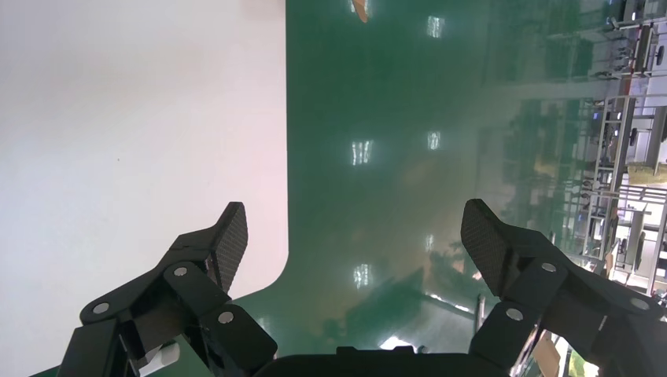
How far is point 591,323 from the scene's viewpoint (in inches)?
3.63

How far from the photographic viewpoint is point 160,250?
0.287 metres

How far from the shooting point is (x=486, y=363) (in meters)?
0.068
